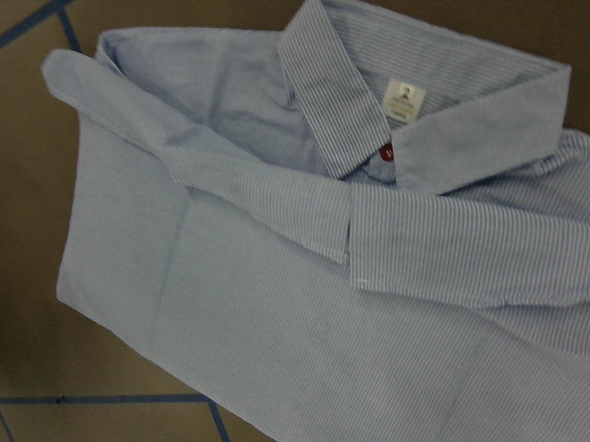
Can you estimate how far point <525, 282> is from point <81, 89>?
1) 80 cm
2) 39 cm
2) 39 cm
Can you estimate how far point <42, 184> is from point <173, 63>?
1) 20 cm
2) 10 cm
3) 5 cm
1) 20 cm
Can you estimate how far point <474, 343> is from point <511, 158>?
1) 27 cm
2) 14 cm
2) 14 cm
Say how much deeper point <81, 89> sits than point <511, 158>.
1) 4 cm
2) 3 cm
3) 11 cm
4) 7 cm
3) 11 cm
Say the depth of point <173, 63>.
1) 21 cm
2) 14 cm
3) 34 cm
3) 34 cm
Tell me whether point <42, 184> is closer to the camera than point <474, 343>.
1) Yes
2) No
2) No
Can you tell me whether point <525, 282> or point <65, 18> is closer to the camera?
1) point <525, 282>
2) point <65, 18>
1) point <525, 282>
